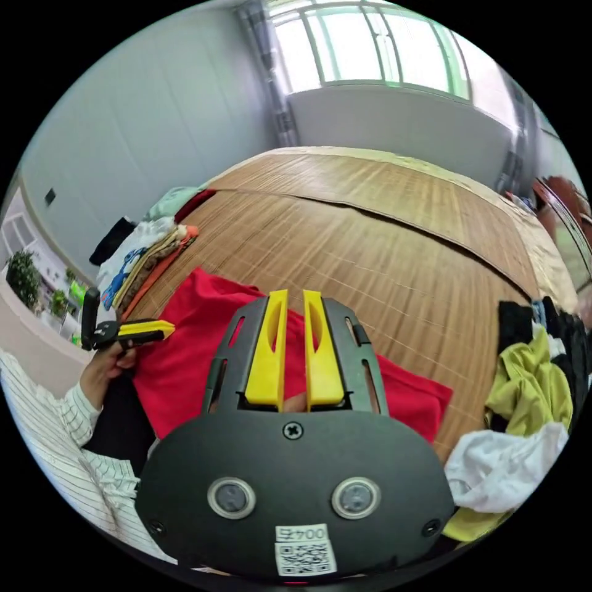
Question: How distant is the spot at pixel (300, 213) from the spot at pixel (164, 333)? Answer in cm.
Answer: around 48.7 cm

Question: In this picture, how far from the camera is the spot at pixel (171, 201)? Answer in cm.
Answer: around 66.7 cm

Question: How far from the camera would you say the spot at pixel (164, 333) is? Answer in cm.
Answer: around 31.5 cm

